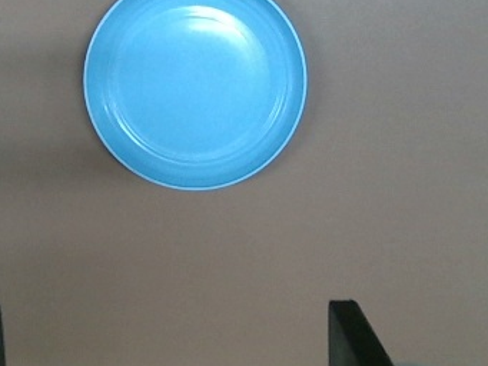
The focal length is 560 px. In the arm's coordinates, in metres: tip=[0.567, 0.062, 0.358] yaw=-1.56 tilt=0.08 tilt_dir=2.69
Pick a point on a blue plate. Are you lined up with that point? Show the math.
Blue plate: at (195, 73)
Going straight down, the gripper lands at: (201, 100)
Gap right in the picture ≈ -0.006 m
Gap up in the picture ≈ 0.025 m
Picture right, in the arm's axes = (cos(yaw), sin(yaw)) = (cos(-1.56), sin(-1.56)) = (0.011, -1.000)
Picture up, in the arm's axes = (-sin(yaw), cos(yaw)) = (1.000, 0.011)
Move = gap right · picture right + gap up · picture up = -0.006 · (0.011, -1.000) + 0.025 · (1.000, 0.011) = (0.025, 0.006) m
Goal = tip + move = (0.567, 0.062) + (0.025, 0.006) = (0.592, 0.068) m
Distance to move = √(0.025² + 0.006²) = 0.026 m
Lined up (within 0.02 m)? 0.026 ≥ 0.02, so no
